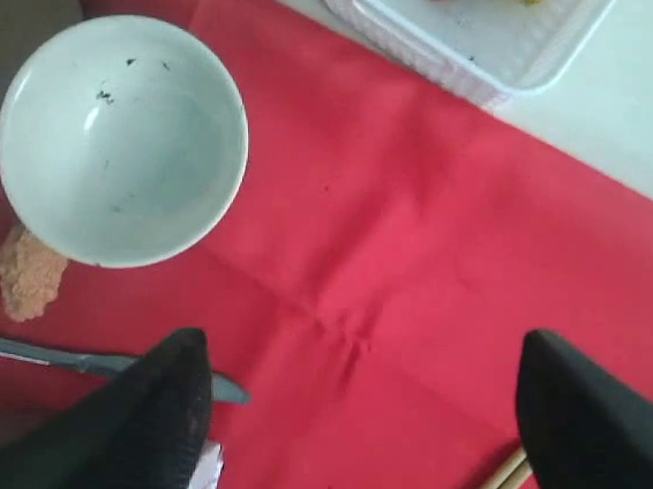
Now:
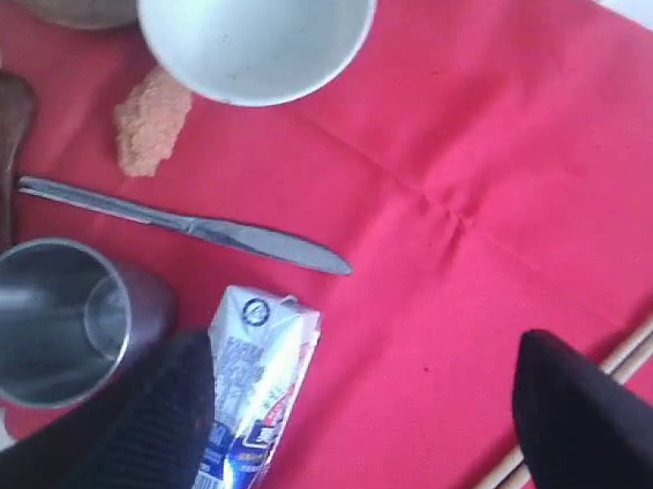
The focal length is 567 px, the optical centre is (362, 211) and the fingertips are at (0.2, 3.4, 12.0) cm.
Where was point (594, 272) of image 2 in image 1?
[488, 386]
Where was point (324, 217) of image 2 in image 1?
[220, 346]
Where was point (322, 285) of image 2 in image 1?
[221, 416]
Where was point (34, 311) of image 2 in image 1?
out of view
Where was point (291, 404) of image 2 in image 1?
out of view
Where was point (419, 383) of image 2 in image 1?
out of view
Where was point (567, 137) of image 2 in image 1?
[460, 251]
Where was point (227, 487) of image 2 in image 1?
out of view
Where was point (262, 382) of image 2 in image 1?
out of view
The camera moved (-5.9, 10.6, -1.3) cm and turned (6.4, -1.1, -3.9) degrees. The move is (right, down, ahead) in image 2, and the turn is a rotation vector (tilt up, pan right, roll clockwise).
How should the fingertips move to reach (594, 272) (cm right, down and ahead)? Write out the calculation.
In image 1: (488, 386)
Lens distortion: small
With the camera's turn undone = (488, 386) rotated by (-6.4, 1.1, 3.9) degrees = (490, 468)
Disparity in y = 468 - 272 = 196 px
Pixels from centre = 468 - 211 = 257 px
Depth = (focal length * move down - pixels from centre * move ahead) / disparity = (567 * 10.6 - 257 * (-1.3)) / 196 = (6010.2 - (-334.1)) / 196 = 6344.3 / 196 = 32.4 cm
Right of the camera = (x - centre x) * depth / focal length = (594 - 362) * 32.4 / 567 = 13.3 cm
Down from the camera = (y - centre y) * depth / focal length = (272 - 211) * 32.4 / 567 = 3.5 cm
Offset = (right, down, depth) - fingertips = (13.3, 3.5, 32.4) - (0.2, 3.4, 12.0) = (13.1, 0.1, 20.4) cm
If I closed now, would that point be between the fingertips? no
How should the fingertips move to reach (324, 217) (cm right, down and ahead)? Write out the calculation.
In image 1: (220, 346)
Lens distortion: small
With the camera's turn undone = (220, 346) rotated by (-6.4, 1.1, 3.9) degrees = (216, 404)
Disparity in y = 404 - 217 = 187 px
Pixels from centre = 404 - 211 = 193 px
Depth = (focal length * move down - pixels from centre * move ahead) / disparity = (567 * 10.6 - 193 * (-1.3)) / 187 = (6010.2 - (-250.9)) / 187 = 6261.1 / 187 = 33.5 cm
Right of the camera = (x - centre x) * depth / focal length = (324 - 362) * 33.5 / 567 = -2.2 cm
Down from the camera = (y - centre y) * depth / focal length = (217 - 211) * 33.5 / 567 = 0.4 cm
Offset = (right, down, depth) - fingertips = (-2.2, 0.4, 33.5) - (0.2, 3.4, 12.0) = (-2.4, -3.0, 21.5) cm
If I closed now, would that point be between the fingertips? no
